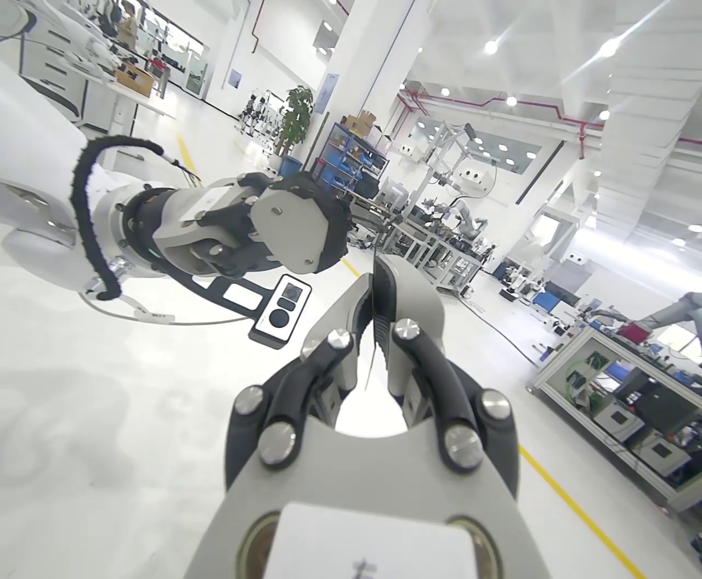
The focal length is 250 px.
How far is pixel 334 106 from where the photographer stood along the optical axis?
15.896 ft

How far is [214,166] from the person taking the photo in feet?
11.328

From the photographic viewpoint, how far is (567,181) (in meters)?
5.656

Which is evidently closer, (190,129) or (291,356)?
(291,356)

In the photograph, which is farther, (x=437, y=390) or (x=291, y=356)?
(x=291, y=356)

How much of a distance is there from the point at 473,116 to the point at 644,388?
21.167 feet

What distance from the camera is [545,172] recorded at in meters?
5.744

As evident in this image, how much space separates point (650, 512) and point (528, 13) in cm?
632.3

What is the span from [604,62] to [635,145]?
4.462 feet

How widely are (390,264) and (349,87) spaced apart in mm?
5929

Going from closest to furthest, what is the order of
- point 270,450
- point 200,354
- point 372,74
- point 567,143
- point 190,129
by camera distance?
point 270,450 < point 200,354 < point 190,129 < point 372,74 < point 567,143

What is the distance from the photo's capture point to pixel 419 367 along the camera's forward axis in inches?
2.98

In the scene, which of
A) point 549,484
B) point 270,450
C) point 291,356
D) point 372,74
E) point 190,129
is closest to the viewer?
point 270,450

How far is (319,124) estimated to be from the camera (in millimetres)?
4954

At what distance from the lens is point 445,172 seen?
4.665 metres

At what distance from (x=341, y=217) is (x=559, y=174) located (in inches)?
288.37

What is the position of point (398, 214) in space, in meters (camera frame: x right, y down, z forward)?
(0.502, -1.083, 4.670)

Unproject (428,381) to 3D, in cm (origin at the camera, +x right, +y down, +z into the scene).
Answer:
(1.6, 3.2, 7.1)

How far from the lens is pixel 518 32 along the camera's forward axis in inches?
164.39

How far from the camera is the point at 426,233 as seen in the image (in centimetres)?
402.1

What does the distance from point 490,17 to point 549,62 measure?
129.7 cm

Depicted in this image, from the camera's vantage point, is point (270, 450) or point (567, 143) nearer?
point (270, 450)

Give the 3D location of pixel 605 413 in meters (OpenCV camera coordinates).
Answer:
(2.282, 1.393, 2.391)
